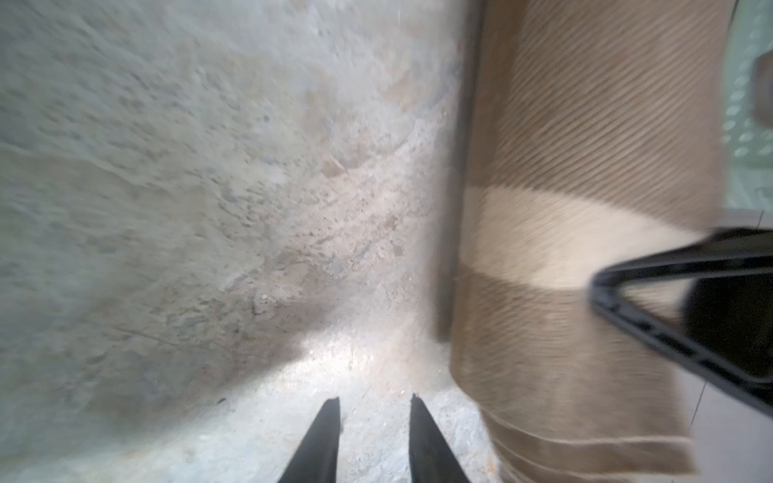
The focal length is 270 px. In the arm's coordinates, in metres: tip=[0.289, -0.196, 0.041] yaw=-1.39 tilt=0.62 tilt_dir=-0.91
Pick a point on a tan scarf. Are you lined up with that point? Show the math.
Tan scarf: at (597, 159)
Where the gripper would land if lowered straight down: (344, 362)
Error right in the image ≈ 0.066 m
Error up in the image ≈ 0.077 m
Image right, in the arm's axes = (cos(yaw), sin(yaw)) = (cos(-1.39), sin(-1.39)) = (0.180, -0.984)
Image up, in the arm's axes = (-sin(yaw), cos(yaw)) = (0.984, 0.180)
Move = error right × image right + error up × image up = 0.066 × (0.180, -0.984) + 0.077 × (0.984, 0.180) = (0.088, -0.051) m
New position = tip + move = (0.289, -0.196) + (0.088, -0.051) = (0.377, -0.247) m
Distance to move = √(0.088² + (-0.051)²) = 0.102 m
Lined up (within 0.02 m)? 0.102 ≥ 0.02, so no
